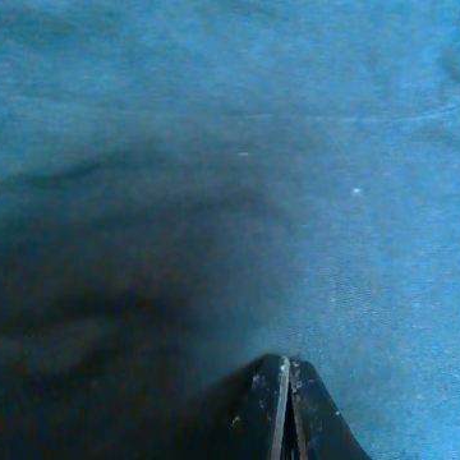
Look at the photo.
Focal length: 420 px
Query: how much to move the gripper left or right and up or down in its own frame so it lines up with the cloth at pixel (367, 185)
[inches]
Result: Move 0.8 in right and 1.4 in up.
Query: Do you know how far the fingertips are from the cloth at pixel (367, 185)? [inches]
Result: I'd put it at 2.0 in.
